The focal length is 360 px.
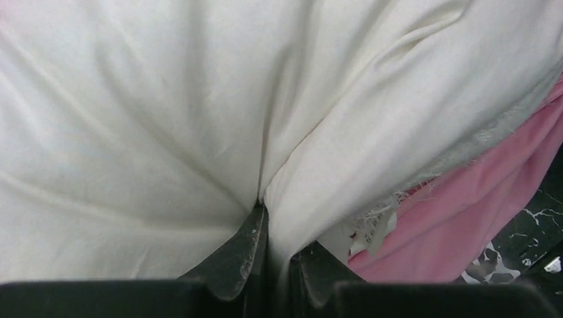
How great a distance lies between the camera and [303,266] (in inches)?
3.34

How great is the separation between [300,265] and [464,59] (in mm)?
83

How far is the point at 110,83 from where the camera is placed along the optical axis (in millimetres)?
138

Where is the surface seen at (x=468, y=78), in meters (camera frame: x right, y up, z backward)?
(0.059, 0.025, -0.114)

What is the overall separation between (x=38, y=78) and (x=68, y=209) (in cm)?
5.3

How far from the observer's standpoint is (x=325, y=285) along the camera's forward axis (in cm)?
7.3

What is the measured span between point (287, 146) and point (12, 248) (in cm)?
12.0

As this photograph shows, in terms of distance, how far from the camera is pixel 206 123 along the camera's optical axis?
0.439ft

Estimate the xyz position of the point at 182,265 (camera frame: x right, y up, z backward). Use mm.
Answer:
(-38, -41, -139)

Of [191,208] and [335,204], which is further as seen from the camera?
[191,208]

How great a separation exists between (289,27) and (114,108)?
7.3 cm

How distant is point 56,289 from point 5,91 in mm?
151

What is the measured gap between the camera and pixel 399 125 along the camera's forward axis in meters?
0.111

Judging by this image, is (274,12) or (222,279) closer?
(222,279)

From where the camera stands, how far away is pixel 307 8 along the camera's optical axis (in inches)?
4.80

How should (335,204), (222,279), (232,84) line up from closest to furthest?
(222,279) → (335,204) → (232,84)

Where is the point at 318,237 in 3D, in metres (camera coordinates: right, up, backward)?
(0.012, -0.025, -0.113)

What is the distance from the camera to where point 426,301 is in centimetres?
3.2

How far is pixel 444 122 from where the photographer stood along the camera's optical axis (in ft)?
0.367

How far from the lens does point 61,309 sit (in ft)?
0.103

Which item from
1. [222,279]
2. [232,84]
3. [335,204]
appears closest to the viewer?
[222,279]

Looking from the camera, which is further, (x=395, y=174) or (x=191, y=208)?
(x=191, y=208)
